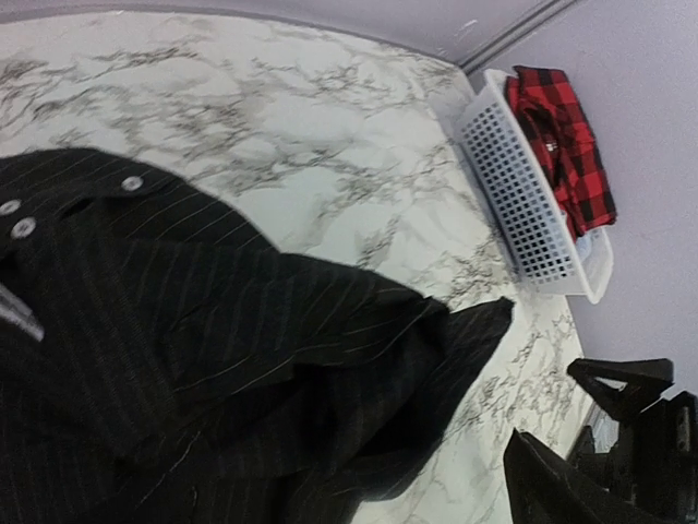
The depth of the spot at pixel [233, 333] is 0.158m.
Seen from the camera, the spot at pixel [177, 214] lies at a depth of 0.204m.
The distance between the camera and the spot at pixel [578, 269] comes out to 0.401m.
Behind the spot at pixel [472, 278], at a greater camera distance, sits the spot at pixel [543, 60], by 0.136m.
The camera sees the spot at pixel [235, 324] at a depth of 0.159m.
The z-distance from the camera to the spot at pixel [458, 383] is 0.183m.
